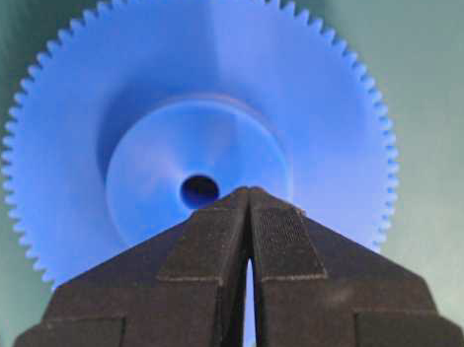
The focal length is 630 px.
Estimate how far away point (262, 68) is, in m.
0.187
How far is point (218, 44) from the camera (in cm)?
18.5
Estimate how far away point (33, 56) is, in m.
0.204
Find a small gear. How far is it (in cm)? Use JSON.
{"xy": [199, 152], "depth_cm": 18.4}
